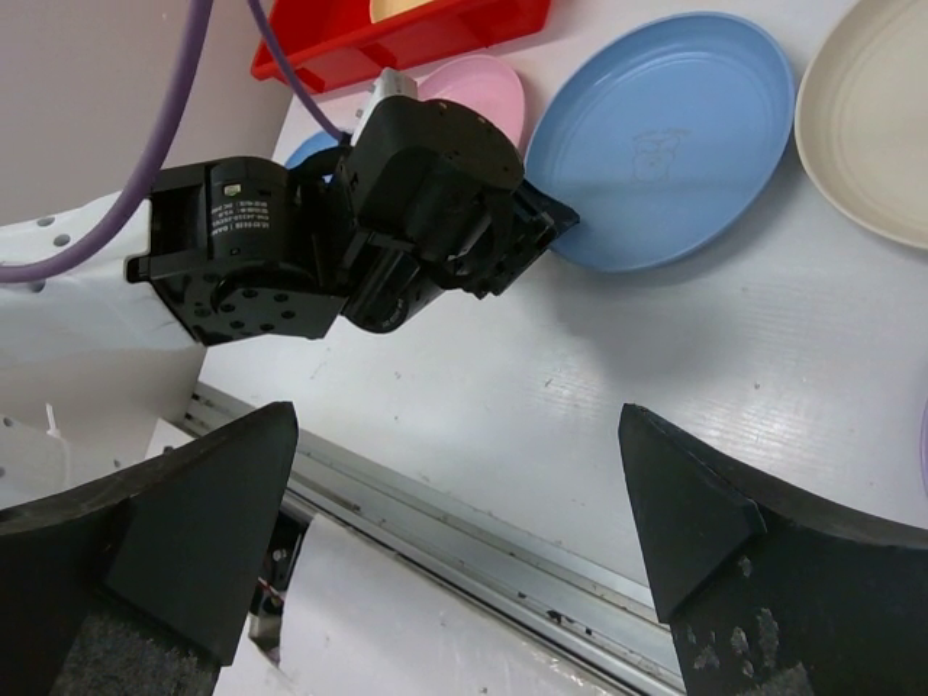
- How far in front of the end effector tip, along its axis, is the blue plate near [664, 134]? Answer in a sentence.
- Measured along the approach axis, the fingertips are short of the blue plate near [664, 134] by 0.307 metres.
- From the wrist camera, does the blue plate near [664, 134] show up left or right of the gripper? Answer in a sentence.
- The lateral correction needed for the blue plate near [664, 134] is to the right.
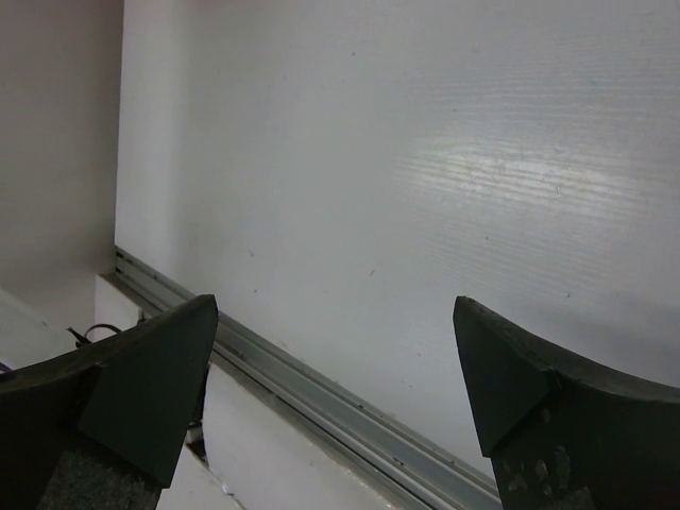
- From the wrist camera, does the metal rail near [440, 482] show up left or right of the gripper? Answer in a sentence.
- The lateral correction needed for the metal rail near [440, 482] is to the right.
